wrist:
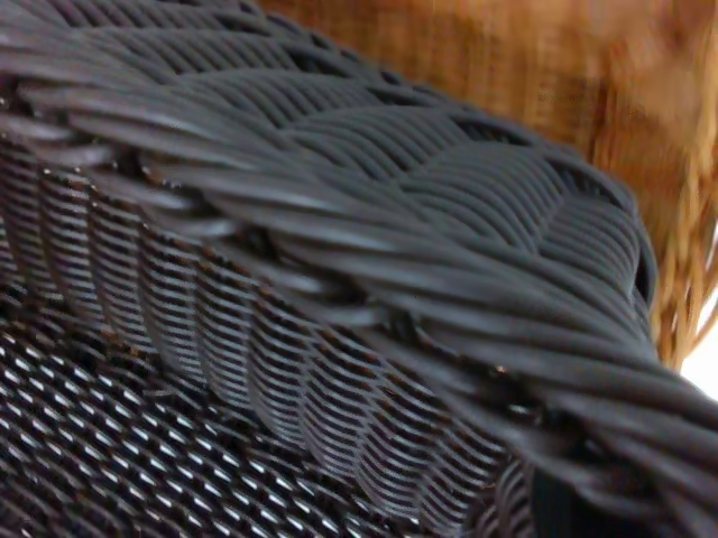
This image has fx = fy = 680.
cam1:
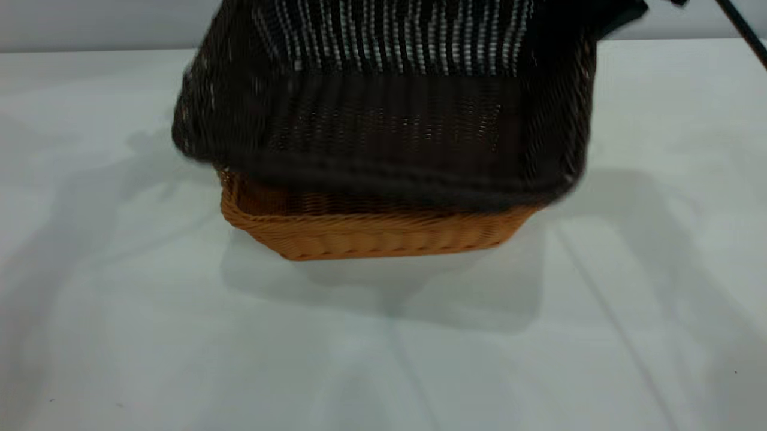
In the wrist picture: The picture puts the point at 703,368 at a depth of 297 millimetres.
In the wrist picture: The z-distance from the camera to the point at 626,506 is 93 millimetres.
